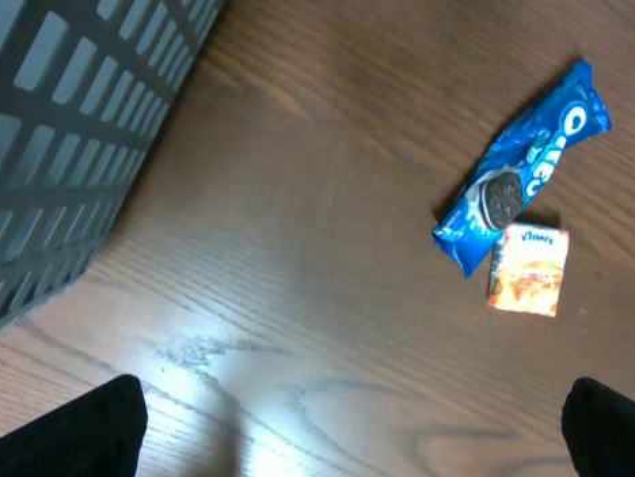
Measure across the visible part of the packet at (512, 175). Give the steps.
Real size ~ 17.7 cm
Opposite edges: (442, 250), (594, 90)
Apparent size = sqrt((594 - 442)**2 + (250 - 90)**2) = 221 px
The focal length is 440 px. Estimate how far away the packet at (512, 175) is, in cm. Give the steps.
Depth = focal length * real size / apparent size = 440 * 17.7 / 221 = 35.2 cm
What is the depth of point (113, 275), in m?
0.350
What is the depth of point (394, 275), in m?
0.377
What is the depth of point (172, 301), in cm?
35.7
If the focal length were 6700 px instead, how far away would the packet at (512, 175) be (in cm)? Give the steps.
Depth = focal length * real size / apparent size = 6700 * 17.7 / 221 = 536.6 cm
